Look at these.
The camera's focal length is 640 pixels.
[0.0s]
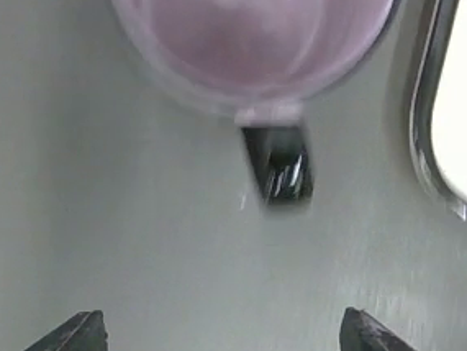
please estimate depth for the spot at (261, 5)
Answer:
10.7 inches
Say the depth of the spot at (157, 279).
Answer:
10.7 inches
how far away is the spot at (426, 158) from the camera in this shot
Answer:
10.7 inches
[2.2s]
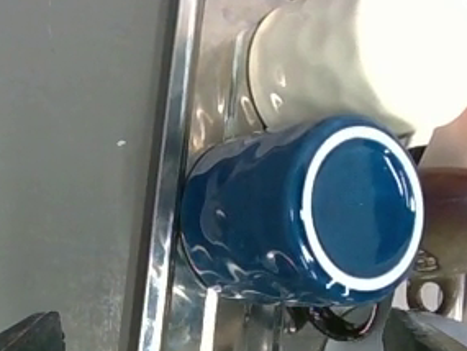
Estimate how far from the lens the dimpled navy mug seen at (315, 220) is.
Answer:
10.2 inches
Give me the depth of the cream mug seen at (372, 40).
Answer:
11.4 inches
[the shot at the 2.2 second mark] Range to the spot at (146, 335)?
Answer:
11.8 inches
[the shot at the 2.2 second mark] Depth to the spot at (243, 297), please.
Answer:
12.4 inches
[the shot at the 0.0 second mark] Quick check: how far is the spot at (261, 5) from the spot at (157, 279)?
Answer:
4.8 inches
